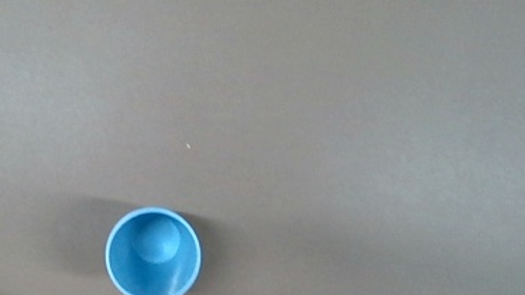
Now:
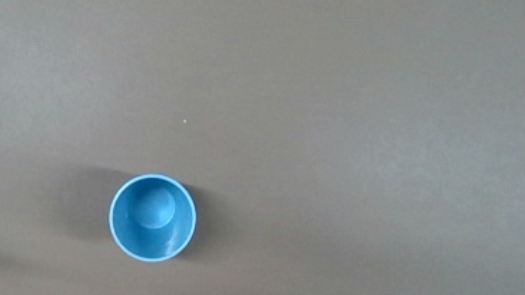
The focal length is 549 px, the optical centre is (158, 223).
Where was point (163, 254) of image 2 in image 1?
[166, 294]
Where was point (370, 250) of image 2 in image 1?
[393, 281]
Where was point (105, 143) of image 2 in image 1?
[102, 171]
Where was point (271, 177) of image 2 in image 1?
[283, 204]
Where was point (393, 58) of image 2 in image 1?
[413, 73]
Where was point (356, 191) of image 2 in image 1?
[376, 217]
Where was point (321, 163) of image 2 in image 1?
[337, 187]
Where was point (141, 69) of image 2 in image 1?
[140, 92]
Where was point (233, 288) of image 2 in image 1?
out of view
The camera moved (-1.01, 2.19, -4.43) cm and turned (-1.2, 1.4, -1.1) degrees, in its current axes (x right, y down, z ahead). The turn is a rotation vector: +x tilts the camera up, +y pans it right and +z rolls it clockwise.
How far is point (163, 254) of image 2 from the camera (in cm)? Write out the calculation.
In image 1: (166, 294)
Lens distortion: small
Corrected for the turn = (166, 294) rotated by (1.2, -1.4, 1.1) degrees = (151, 282)
Disparity in y = 282 - 254 = 28 px
Pixels from centre = 282 - 223 = 59 px
Depth = (focal length * move down - pixels from centre * move ahead) / disparity = (549 * 2.19 - 59 * (-4.43)) / 28 = (1202.31 - (-261.37)) / 28 = 1463.68 / 28 = 52.3 cm
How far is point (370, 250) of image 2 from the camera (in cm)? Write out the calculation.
In image 1: (393, 281)
Lens distortion: small
Corrected for the turn = (393, 281) rotated by (1.2, -1.4, 1.1) degrees = (376, 273)
Disparity in y = 273 - 250 = 23 px
Pixels from centre = 273 - 223 = 50 px
Depth = (focal length * move down - pixels from centre * move ahead) / disparity = (549 * 2.19 - 50 * (-4.43)) / 23 = (1202.31 - (-221.5)) / 23 = 1423.81 / 23 = 61.9 cm
